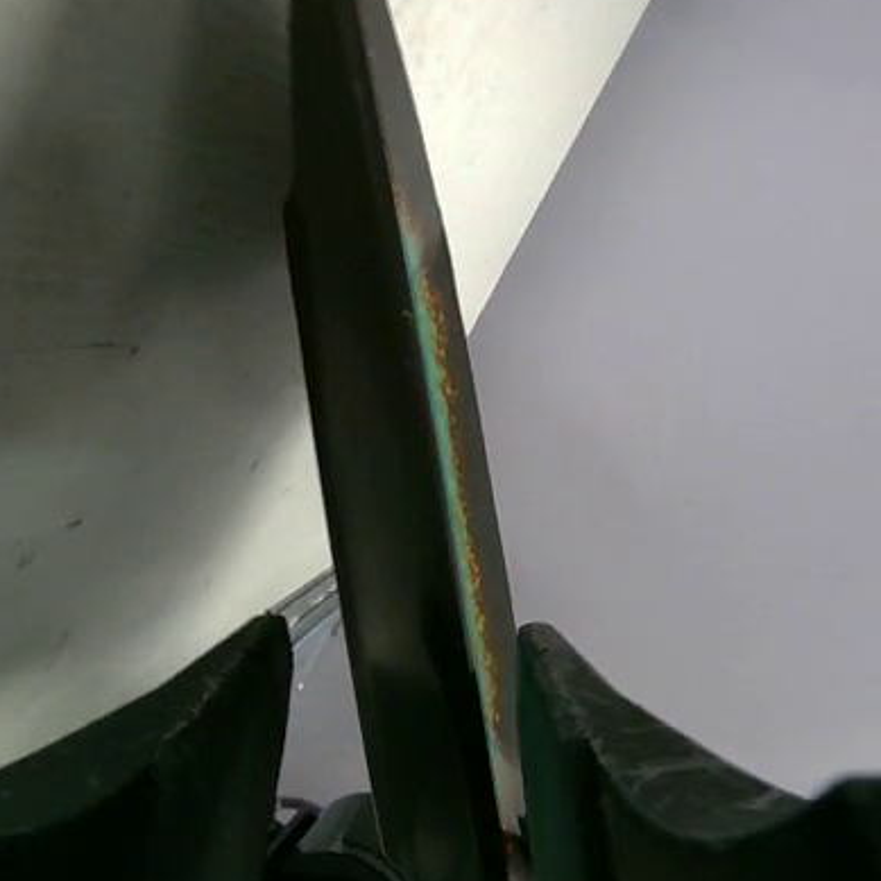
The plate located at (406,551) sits 1.4 centimeters from the gripper's fingertips.
